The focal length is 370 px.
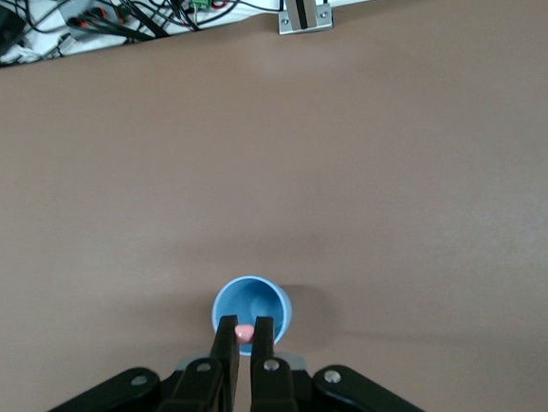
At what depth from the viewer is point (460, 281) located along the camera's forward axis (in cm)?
43.2

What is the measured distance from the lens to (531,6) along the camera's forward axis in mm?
479

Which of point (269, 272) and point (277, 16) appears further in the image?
point (277, 16)

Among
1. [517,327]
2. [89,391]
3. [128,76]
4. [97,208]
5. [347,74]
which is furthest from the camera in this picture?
[128,76]

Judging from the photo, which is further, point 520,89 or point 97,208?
point 97,208

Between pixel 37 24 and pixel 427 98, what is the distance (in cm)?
68.9

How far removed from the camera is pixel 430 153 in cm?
46.9

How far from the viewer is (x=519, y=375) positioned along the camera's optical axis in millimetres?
401

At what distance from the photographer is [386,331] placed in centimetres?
43.8

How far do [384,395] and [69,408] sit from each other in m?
0.085

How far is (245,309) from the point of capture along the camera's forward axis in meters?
0.432

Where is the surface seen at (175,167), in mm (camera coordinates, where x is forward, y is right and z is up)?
(542, -146, 57)

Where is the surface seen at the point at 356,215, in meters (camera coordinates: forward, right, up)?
(0.473, 0.105, -0.013)

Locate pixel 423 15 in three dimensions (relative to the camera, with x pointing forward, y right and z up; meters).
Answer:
(0.509, 0.209, 0.266)

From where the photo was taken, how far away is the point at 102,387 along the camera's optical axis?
0.106 meters

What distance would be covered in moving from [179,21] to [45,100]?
10.60 inches

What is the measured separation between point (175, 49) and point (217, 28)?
75 millimetres

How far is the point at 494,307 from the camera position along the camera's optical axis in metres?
0.419

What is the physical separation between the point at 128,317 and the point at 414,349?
1.231ft

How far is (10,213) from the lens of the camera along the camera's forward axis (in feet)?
1.932

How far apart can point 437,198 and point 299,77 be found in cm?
25.4

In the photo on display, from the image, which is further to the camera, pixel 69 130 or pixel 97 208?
pixel 69 130

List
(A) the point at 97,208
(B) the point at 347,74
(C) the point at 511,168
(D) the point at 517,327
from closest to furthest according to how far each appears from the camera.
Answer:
(D) the point at 517,327 < (C) the point at 511,168 < (B) the point at 347,74 < (A) the point at 97,208
